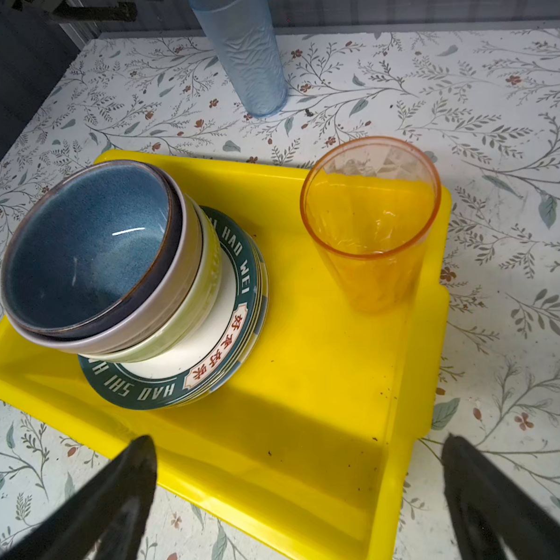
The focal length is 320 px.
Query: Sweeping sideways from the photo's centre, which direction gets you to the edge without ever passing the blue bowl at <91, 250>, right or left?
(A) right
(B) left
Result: A
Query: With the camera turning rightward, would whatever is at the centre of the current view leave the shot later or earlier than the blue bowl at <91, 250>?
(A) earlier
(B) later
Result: B
